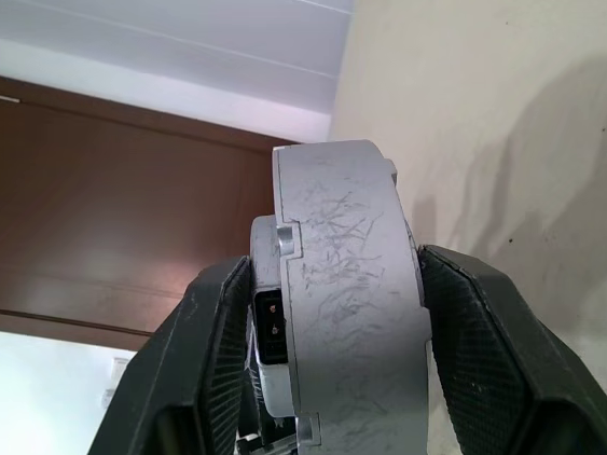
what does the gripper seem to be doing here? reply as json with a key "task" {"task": "holding a scuffed grey device between its fingers"}
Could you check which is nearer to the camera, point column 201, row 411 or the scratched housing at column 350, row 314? Between point column 201, row 411 and the scratched housing at column 350, row 314, the one more in the foreground is point column 201, row 411.
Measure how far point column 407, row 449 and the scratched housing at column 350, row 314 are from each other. The segment joining point column 407, row 449 and the scratched housing at column 350, row 314 has a length of 1.3 in.
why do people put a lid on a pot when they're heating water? it keeps the heat in so the water boils faster.
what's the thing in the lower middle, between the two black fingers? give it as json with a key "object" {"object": "a grey plastic device with a curved, scratched casing"}
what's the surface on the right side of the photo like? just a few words plain beige, with soft shadows
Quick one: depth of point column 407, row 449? The range from the camera to point column 407, row 449 is 3.5 in.
